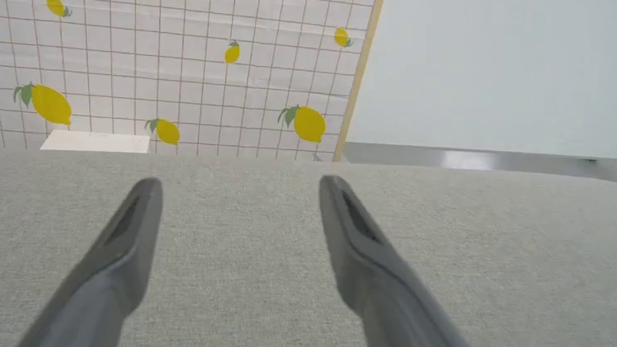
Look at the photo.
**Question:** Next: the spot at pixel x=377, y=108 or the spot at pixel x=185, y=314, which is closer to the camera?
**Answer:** The spot at pixel x=185, y=314

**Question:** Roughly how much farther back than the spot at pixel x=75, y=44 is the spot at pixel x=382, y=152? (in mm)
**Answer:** Roughly 559 millimetres

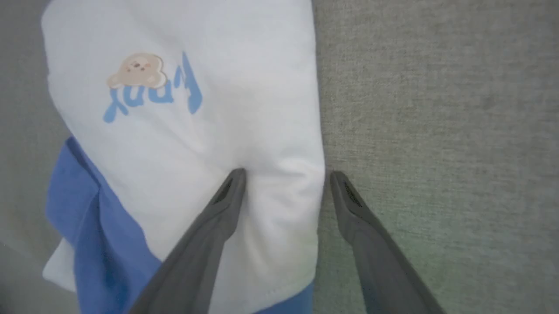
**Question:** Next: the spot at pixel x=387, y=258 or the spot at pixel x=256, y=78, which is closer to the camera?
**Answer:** The spot at pixel x=387, y=258

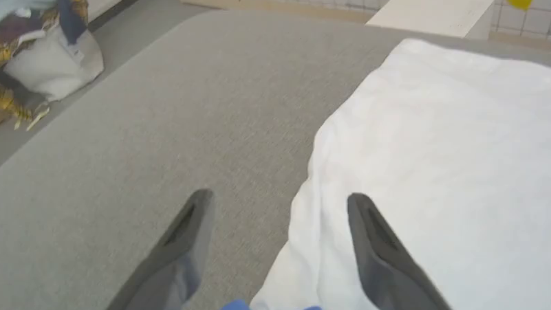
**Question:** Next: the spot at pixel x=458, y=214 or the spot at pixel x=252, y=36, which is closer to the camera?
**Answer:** The spot at pixel x=458, y=214

